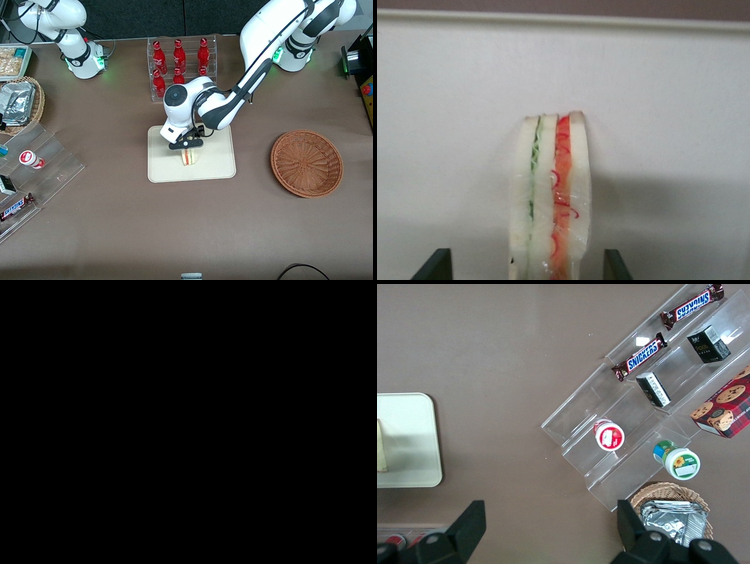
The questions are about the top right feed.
Give the depth of the sandwich at (549, 227) relative to the camera. Report lengths in inches.
6.5
Tell me the horizontal and vertical moves to align the end effector with the sandwich at (549, 227). Report lengths in inches.
0.4 to the right / 0.6 up
